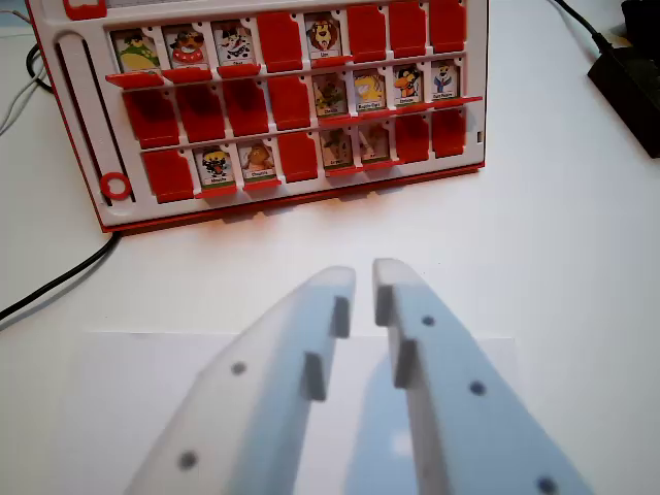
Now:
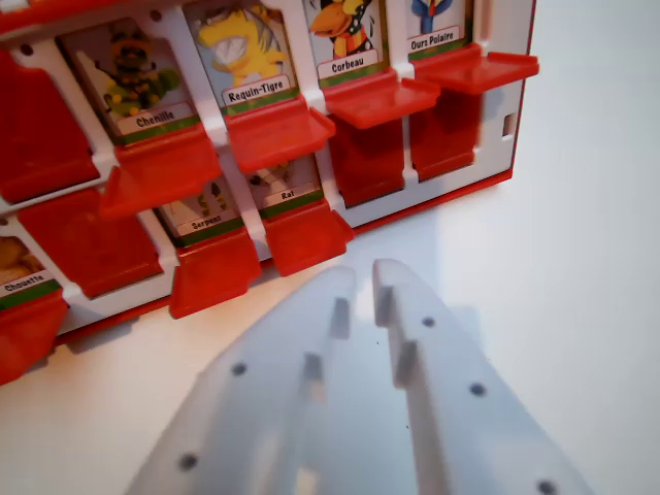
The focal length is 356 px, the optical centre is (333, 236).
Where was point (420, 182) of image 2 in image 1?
[436, 158]
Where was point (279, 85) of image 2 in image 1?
[378, 104]
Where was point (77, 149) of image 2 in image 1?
[306, 114]
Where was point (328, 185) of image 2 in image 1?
[392, 151]
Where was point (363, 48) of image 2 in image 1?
[413, 95]
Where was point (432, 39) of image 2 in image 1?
[442, 95]
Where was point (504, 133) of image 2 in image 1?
[478, 141]
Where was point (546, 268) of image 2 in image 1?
[504, 211]
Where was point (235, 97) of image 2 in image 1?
[361, 107]
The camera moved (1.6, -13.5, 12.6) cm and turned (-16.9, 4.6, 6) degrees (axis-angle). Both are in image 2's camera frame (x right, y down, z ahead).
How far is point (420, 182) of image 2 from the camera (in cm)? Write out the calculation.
Match in image 1: (436, 158)
Lens distortion: small
With the camera's turn undone = (436, 158) rotated by (16.9, -4.6, -6) degrees = (401, 29)
Disparity in y = 29 - 182 = -153 px
Pixels from centre = 29 - 236 = -207 px
Depth = (focal length · move down - pixels from centre · move ahead) / disparity = (356 · (-13.5) - (-207) · 12.6) / (-153) = (-4806 - (-2608.2)) / (-153) = -2197.8 / (-153) = 14.4 cm
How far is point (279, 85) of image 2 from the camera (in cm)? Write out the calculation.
Match in image 1: (378, 104)
Lens distortion: small
With the camera's turn undone = (378, 104) rotated by (16.9, -4.6, -6) degrees = (332, -37)
Disparity in y = -37 - 85 = -122 px
Pixels from centre = -37 - 236 = -273 px
Depth = (focal length · move down - pixels from centre · move ahead) / disparity = (356 · (-13.5) - (-273) · 12.6) / (-122) = (-4806 - (-3439.8)) / (-122) = -1366.2 / (-122) = 11.2 cm
